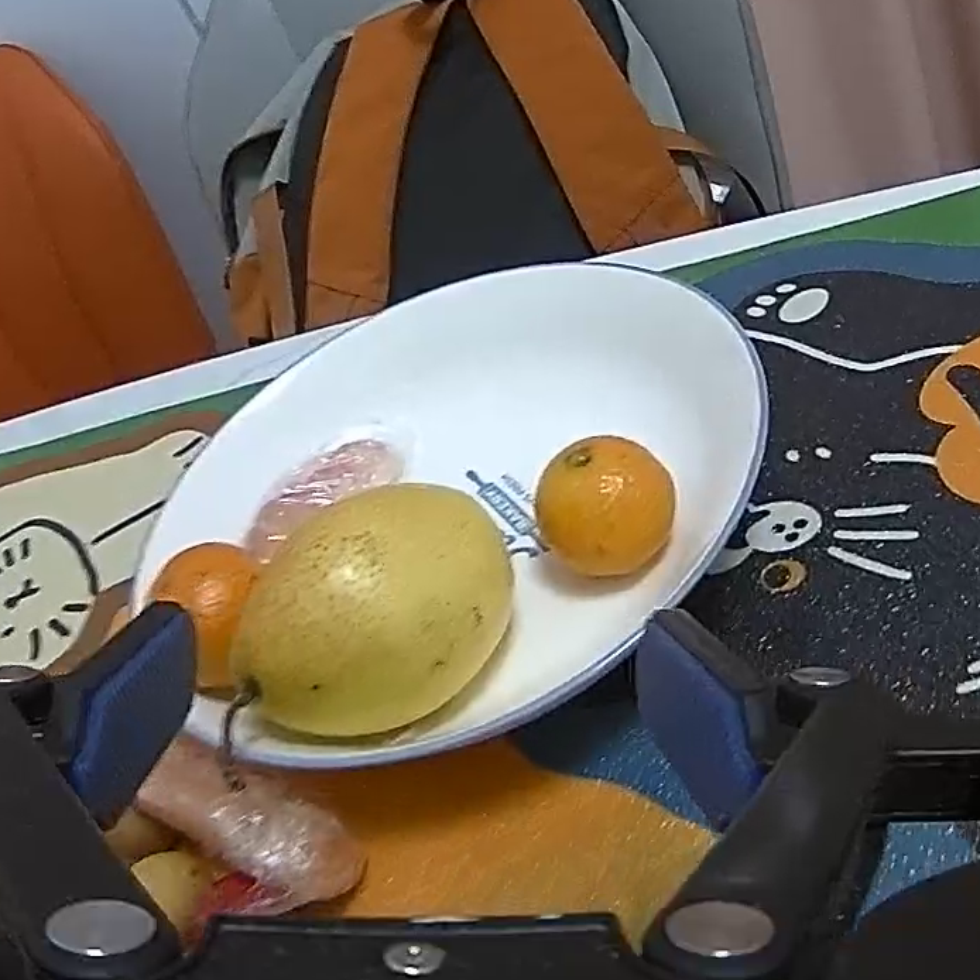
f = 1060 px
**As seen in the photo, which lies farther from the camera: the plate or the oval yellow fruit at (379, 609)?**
plate

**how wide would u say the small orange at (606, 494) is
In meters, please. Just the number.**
0.038

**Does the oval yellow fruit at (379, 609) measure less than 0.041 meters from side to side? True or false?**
false

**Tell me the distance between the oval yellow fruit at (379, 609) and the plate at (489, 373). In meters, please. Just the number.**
0.144

